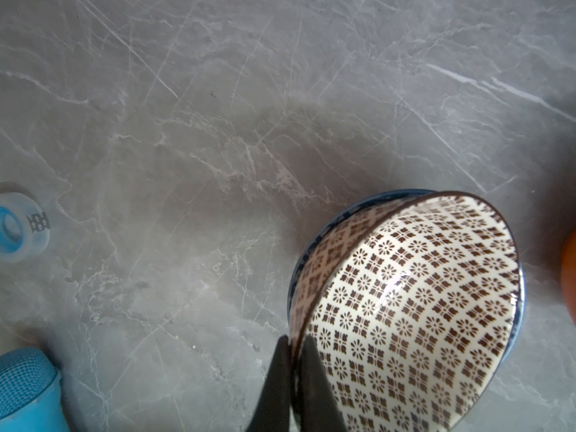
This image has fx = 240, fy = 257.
- the tape roll left-right relation to gripper: left
- lateral gap from the jaws to the patterned bowl at (409, 317) (cm; use signs: + is right): 7.1
- TCP advance needed to reach the patterned bowl at (409, 317) (cm): 4.7
